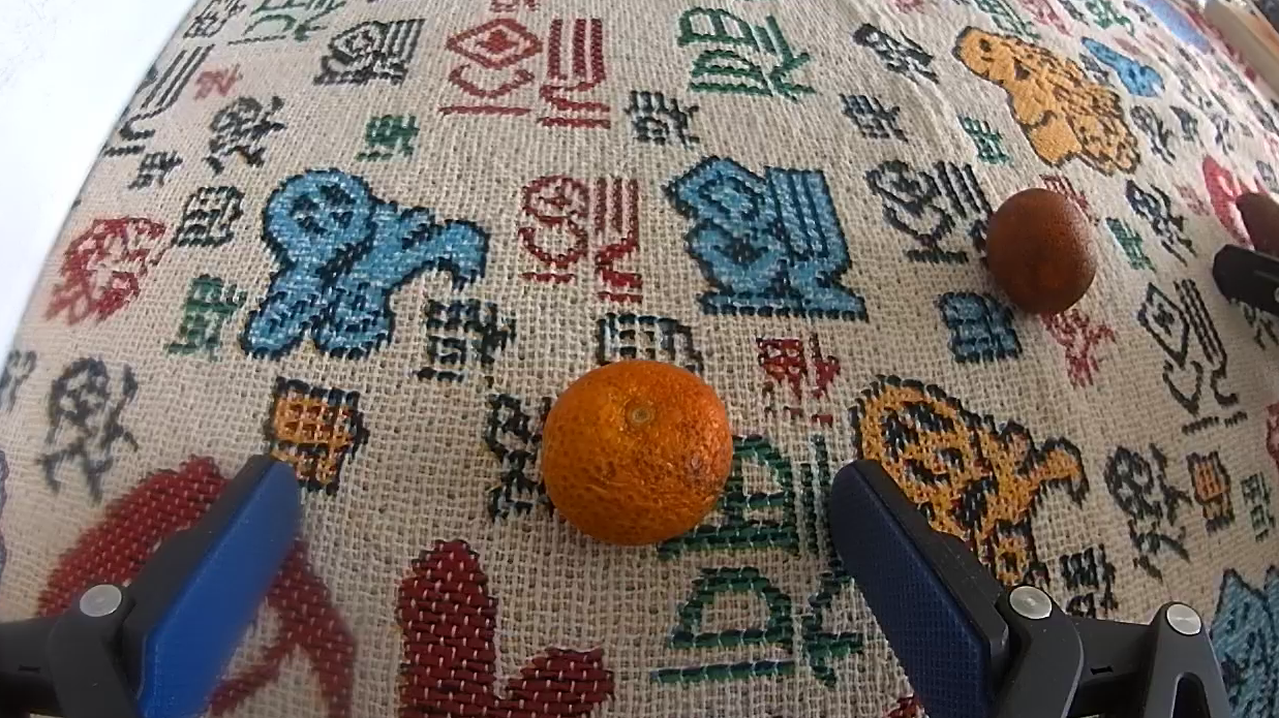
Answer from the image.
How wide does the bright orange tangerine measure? 3.0 centimeters
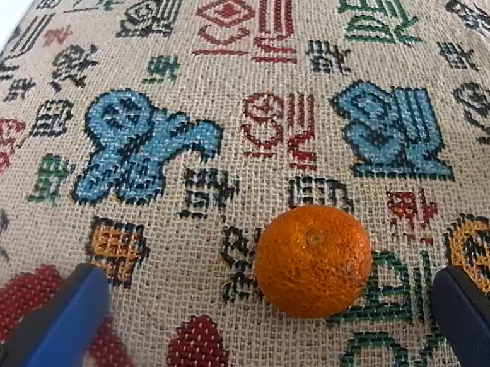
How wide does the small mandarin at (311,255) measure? 3.0 centimeters
